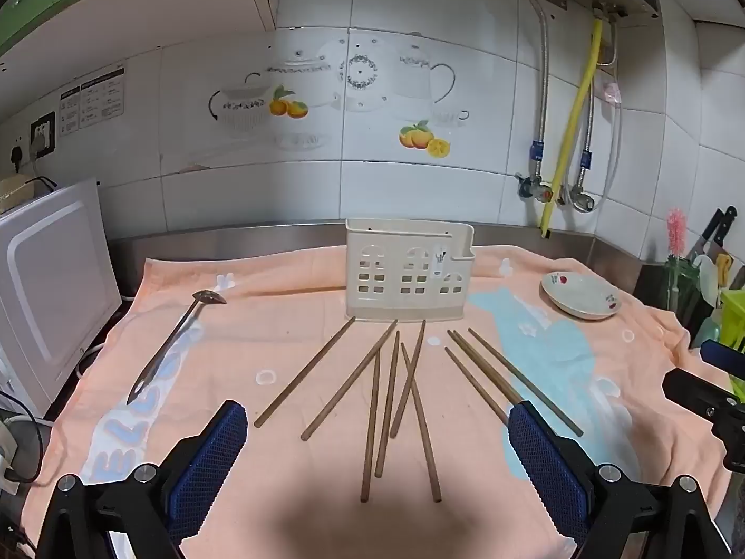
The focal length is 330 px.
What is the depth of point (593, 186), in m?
0.628
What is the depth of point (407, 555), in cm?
20.1
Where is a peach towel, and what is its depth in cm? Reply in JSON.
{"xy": [280, 541], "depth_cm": 20.2}
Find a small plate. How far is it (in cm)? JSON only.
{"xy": [580, 295], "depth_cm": 60.7}
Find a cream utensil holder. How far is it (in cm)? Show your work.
Pixel: (409, 272)
Endpoints: (346, 269), (471, 271)
Apparent size = √((471 - 346)² + (271 - 269)²) = 125 px
Real size ≈ 18.8 cm
Depth = focal length × real size / apparent size = 330 × 18.8 / 125 = 49.6 cm
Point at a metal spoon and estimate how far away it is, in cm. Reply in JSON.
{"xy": [161, 352], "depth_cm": 36.3}
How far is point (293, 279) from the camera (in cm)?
54.2
